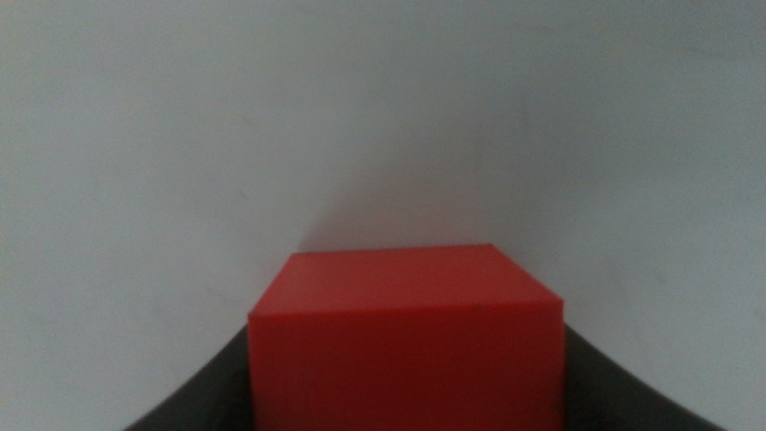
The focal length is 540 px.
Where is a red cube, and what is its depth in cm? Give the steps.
Position in the image: (405, 335)
Opposite edges: (249, 338), (563, 338)
Apparent span = 563 - 249 = 314 px
Real span ≈ 5.3 cm
Distance = focal length * real span / apparent span = 540 * 5.3 / 314 = 9.1 cm
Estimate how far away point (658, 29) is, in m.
0.132
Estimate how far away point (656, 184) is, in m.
0.139
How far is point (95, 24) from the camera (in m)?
0.128
